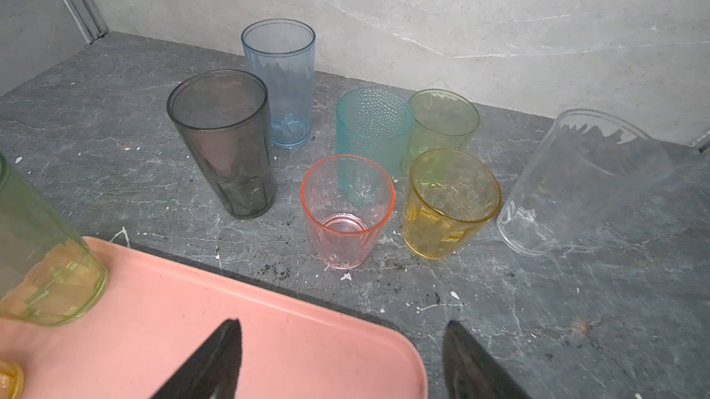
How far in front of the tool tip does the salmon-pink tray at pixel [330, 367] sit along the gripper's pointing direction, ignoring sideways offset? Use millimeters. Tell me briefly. Something like 83 millimeters.
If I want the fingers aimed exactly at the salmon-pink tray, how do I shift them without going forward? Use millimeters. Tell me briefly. Move 7 millimeters left and 161 millimeters down.
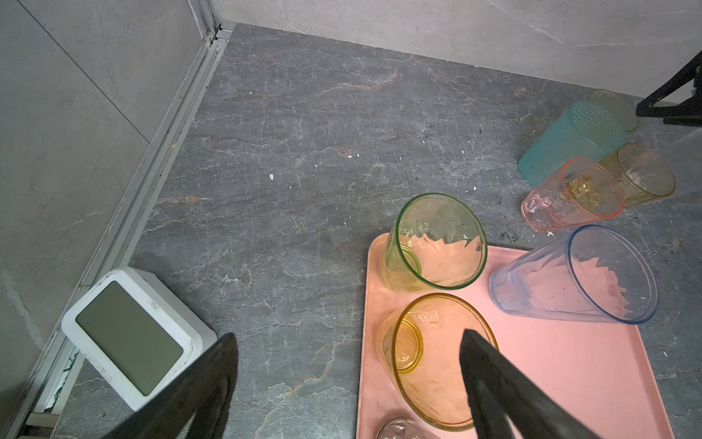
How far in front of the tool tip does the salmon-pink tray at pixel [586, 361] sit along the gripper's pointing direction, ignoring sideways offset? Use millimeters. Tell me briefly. Something like 138 millimeters.
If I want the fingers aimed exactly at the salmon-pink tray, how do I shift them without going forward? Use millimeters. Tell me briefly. Move 312 millimeters right and 227 millimeters down.
